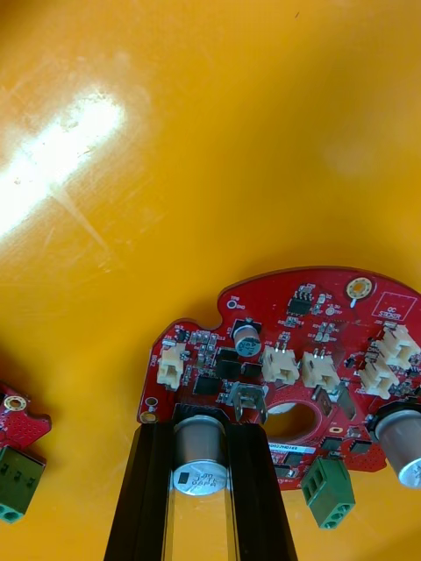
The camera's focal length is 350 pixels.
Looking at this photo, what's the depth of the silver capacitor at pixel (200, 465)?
8.8 cm.
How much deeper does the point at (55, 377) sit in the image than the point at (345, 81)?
2.4 cm.
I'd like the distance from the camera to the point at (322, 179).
9.0 cm.
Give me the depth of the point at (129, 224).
9.1 cm.
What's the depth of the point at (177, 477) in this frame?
9.0 cm.
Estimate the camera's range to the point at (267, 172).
8.9 cm.
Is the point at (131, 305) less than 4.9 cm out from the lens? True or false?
False.
